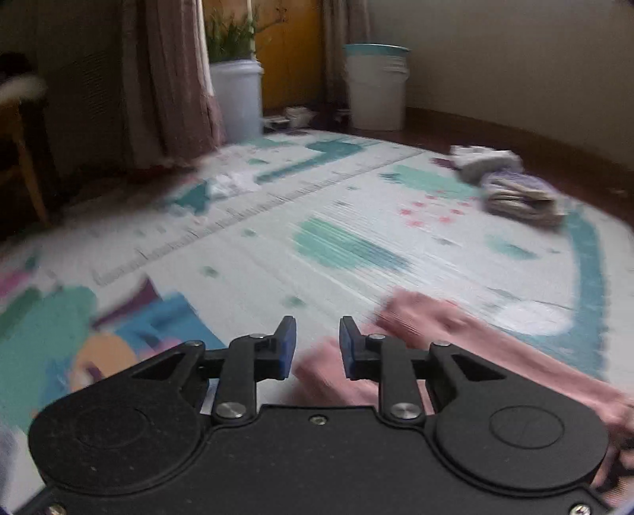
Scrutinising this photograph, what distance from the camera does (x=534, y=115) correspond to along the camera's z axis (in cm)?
105.2

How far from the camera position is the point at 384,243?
45.2 cm

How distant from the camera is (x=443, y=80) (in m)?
1.320

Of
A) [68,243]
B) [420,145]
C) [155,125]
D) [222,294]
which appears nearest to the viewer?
[222,294]

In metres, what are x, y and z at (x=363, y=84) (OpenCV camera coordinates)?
(0.221, -0.845, 1.256)

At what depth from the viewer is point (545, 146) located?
1064 millimetres

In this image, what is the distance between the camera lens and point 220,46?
1088mm

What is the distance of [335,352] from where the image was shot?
23.6 cm

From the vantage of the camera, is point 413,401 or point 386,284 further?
point 386,284

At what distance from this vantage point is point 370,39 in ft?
4.756

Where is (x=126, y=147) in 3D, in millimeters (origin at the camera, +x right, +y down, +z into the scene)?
(-595, -340, 730)

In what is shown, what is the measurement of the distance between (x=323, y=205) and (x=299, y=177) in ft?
0.615

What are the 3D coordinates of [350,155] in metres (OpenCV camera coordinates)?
(0.103, -0.322, 0.896)

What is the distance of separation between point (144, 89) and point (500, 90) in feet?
5.145

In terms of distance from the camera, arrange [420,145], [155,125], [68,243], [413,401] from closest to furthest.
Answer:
[413,401] → [68,243] → [155,125] → [420,145]

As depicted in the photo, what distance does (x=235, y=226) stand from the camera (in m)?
0.522

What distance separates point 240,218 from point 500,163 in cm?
64.5

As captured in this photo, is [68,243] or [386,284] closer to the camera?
[386,284]

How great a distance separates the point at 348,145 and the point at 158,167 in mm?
660

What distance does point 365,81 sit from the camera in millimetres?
1239

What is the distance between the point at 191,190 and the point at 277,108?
1.077m

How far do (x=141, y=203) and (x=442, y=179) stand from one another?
798 millimetres
